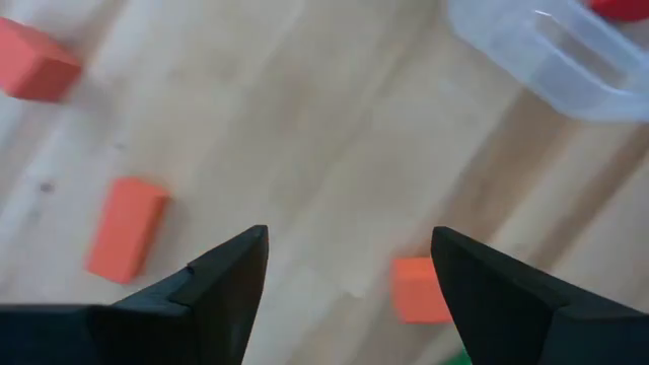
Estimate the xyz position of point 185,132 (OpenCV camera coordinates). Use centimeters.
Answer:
(-8.9, -3.3, 20.4)

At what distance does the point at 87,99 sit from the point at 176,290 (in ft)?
0.648

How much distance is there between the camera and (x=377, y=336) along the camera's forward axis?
219mm

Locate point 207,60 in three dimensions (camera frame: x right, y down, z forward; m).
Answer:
(-0.073, -0.076, 0.199)

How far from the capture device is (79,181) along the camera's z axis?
0.684 feet

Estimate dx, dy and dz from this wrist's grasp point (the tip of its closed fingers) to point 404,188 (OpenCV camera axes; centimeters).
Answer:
(3.9, -1.8, 9.8)

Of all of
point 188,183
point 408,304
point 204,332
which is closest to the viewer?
point 204,332

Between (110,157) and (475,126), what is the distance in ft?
0.755

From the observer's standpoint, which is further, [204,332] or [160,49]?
[160,49]

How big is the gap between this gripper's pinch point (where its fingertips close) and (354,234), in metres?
0.103

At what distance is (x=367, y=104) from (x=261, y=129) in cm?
6.7

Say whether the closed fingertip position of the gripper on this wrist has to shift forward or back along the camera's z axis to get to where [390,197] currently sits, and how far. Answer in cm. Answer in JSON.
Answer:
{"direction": "forward", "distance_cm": 9.9}

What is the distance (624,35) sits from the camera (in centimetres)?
19.5

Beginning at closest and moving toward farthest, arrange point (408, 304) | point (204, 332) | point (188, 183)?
point (204, 332)
point (408, 304)
point (188, 183)

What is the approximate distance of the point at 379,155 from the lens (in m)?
0.205

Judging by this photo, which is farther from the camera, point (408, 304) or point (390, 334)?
point (390, 334)

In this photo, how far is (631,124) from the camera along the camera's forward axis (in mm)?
201

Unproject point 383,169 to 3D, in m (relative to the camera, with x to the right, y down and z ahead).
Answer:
(0.036, -0.010, 0.206)

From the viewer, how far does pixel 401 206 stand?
20.9 centimetres

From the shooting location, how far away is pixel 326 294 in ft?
0.709

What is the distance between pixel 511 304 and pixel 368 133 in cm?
14.6

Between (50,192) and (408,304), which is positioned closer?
(408,304)

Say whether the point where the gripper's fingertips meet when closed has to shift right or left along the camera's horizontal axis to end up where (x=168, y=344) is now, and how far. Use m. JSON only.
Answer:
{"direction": "left", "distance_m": 0.034}

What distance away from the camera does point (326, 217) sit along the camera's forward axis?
210 mm

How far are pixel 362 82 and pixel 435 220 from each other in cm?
9.8

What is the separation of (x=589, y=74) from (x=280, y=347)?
0.859 feet

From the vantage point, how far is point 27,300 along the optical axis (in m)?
0.218
